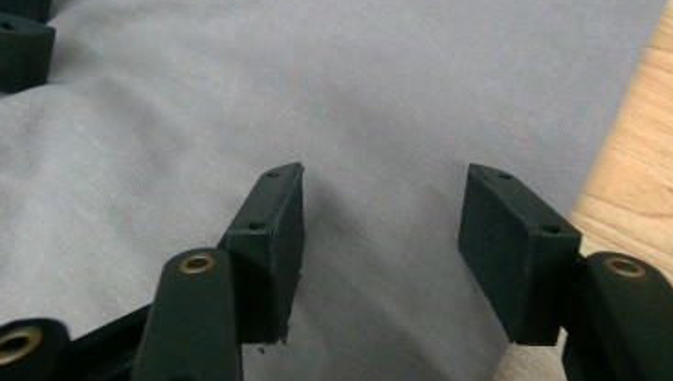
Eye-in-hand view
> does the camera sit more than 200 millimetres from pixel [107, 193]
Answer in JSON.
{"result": false}
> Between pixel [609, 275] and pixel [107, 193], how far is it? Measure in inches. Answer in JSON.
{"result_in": 4.3}
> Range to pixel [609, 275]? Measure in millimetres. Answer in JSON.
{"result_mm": 62}
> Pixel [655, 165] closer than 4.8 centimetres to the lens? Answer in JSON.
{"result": false}
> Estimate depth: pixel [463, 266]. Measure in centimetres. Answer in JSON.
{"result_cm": 9.1}
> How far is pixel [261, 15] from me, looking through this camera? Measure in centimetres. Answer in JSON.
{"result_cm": 13.3}
